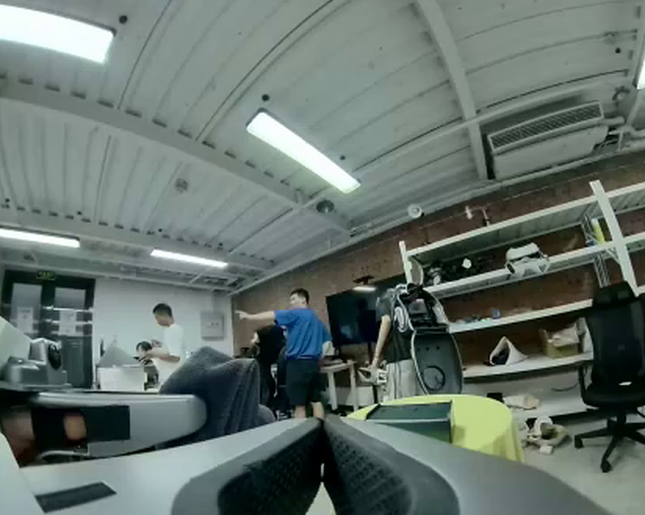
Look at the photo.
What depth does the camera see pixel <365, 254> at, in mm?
roughly 3718 millimeters

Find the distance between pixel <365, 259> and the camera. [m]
roughly 3.693 meters

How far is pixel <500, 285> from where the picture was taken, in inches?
roughly 94.6 inches

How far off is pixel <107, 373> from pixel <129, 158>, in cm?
roughly 209.2 centimeters

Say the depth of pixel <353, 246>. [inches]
roughly 153.8 inches

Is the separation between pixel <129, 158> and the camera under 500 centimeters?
yes

